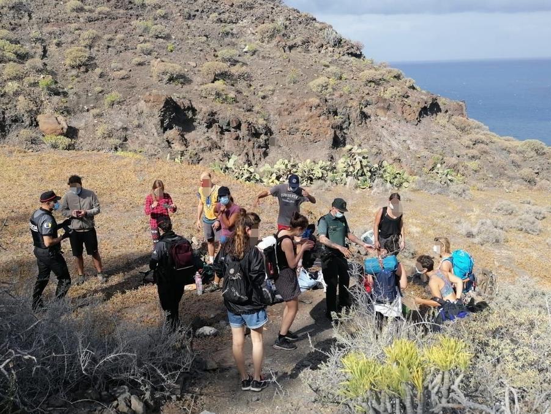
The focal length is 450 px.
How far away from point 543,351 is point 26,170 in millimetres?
14837

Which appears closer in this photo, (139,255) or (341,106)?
(139,255)

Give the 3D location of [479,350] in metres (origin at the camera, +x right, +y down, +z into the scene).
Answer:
(2.10, 1.47, 4.58)

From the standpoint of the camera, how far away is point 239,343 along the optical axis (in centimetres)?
419

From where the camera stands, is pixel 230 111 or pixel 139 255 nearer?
pixel 139 255

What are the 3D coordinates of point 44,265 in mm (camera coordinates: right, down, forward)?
(-2876, 725, 5610)

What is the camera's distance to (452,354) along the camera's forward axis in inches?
112

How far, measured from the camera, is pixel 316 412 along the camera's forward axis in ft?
13.0

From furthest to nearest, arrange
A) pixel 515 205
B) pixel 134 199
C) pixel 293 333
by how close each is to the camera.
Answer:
pixel 515 205, pixel 134 199, pixel 293 333

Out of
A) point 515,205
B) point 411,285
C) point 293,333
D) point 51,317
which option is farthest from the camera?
point 515,205

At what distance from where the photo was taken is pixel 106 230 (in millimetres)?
10152

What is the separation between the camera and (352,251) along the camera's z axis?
9.14 meters

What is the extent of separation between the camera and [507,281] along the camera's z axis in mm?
10050

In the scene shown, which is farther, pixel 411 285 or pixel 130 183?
pixel 130 183

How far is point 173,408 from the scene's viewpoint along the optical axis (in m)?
4.12

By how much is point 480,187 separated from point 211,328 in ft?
65.9

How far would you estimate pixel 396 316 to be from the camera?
4925 millimetres

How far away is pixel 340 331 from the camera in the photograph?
5.27 m

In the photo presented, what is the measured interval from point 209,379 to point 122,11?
32988 millimetres

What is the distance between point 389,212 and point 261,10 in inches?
1363

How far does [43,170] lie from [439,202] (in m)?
14.5

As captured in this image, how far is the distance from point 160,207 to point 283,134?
16.5m

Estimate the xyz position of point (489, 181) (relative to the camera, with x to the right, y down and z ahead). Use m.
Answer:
(11.36, -1.33, 23.69)
